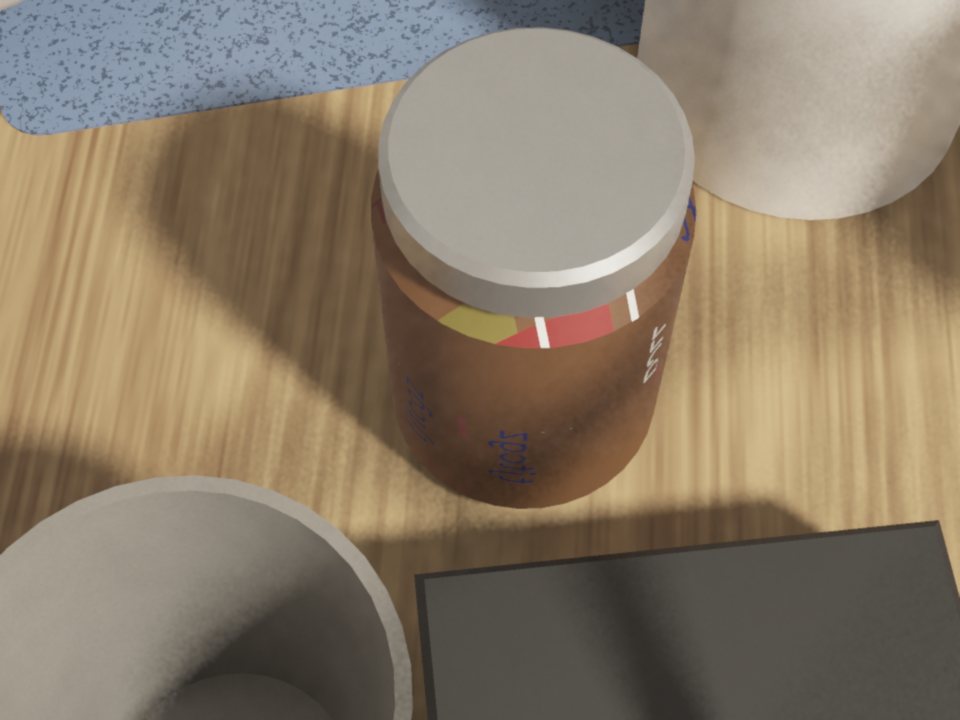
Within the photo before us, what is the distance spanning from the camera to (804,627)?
30.4 cm

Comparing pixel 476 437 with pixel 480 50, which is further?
pixel 476 437

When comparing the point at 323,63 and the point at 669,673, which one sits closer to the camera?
the point at 669,673

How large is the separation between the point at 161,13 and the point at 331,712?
0.689ft

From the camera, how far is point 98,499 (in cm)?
27.8

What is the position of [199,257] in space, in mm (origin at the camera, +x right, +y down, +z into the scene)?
(-73, -27, 395)

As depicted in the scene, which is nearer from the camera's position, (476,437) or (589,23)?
(476,437)

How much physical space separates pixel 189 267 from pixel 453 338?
12.7 cm

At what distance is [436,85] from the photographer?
28.8 centimetres

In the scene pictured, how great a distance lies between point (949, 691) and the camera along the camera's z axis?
0.977 ft

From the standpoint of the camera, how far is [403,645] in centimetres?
26.5

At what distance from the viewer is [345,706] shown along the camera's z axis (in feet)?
1.048

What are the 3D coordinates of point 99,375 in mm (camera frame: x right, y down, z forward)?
(-95, 4, 379)

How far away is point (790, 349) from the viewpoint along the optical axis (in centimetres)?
38.2

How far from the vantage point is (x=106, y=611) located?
0.989 feet

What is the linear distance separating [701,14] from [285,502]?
158 millimetres

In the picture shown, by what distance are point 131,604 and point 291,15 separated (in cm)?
19.5
